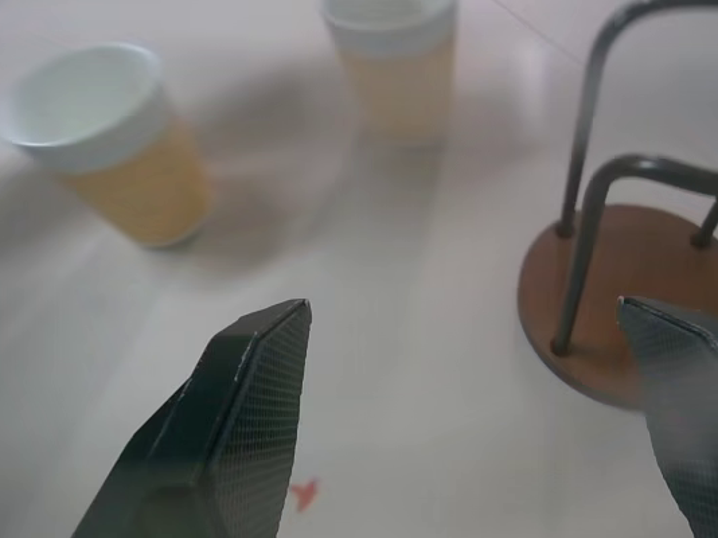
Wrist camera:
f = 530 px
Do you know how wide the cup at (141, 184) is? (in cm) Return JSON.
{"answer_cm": 7}
